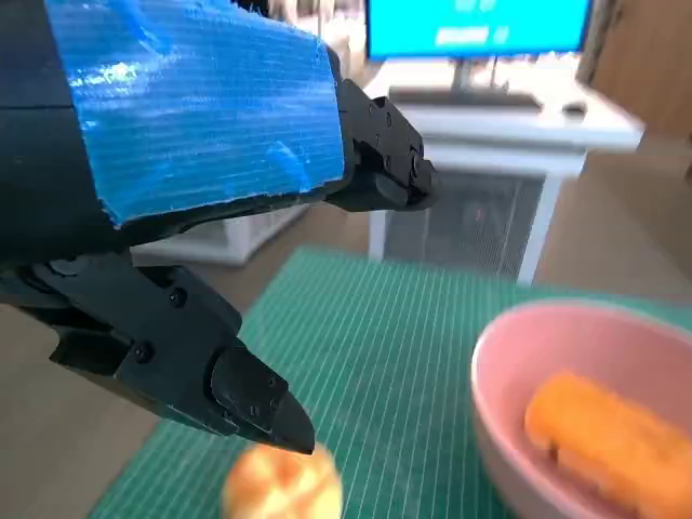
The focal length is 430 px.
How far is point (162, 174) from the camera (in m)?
0.061
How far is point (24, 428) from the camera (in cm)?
104.6
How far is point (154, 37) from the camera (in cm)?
5.8
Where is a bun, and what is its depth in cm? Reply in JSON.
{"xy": [284, 488], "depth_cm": 25.2}
